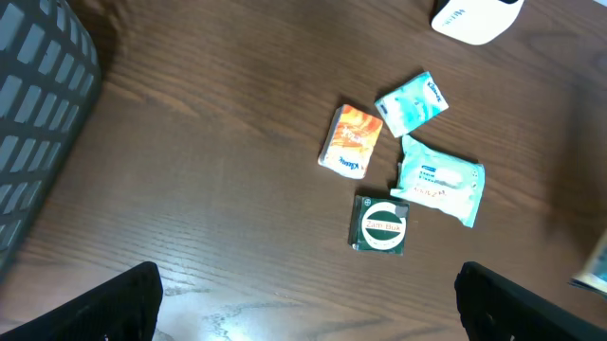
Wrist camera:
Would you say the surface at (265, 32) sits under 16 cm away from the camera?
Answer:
No.
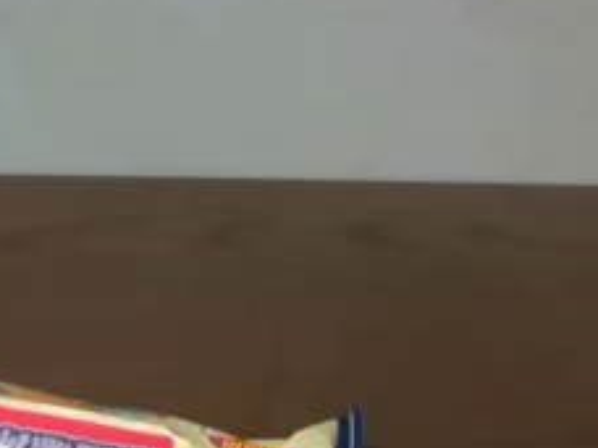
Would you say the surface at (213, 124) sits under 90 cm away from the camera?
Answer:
Yes.
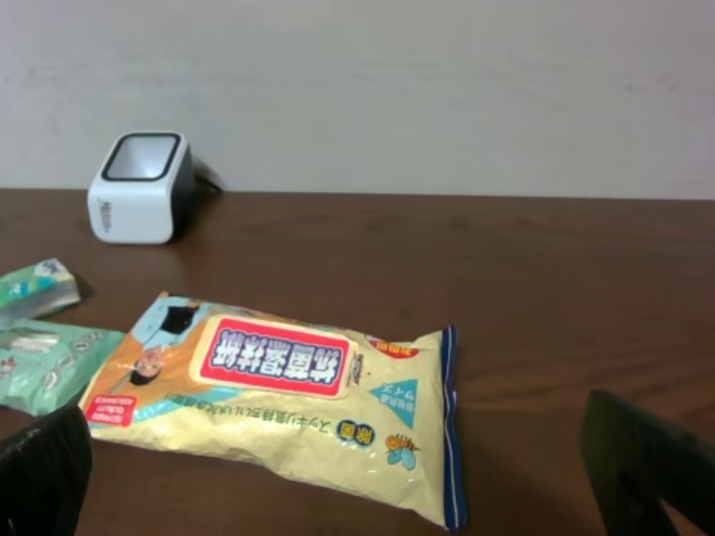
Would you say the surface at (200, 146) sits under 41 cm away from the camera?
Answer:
No.
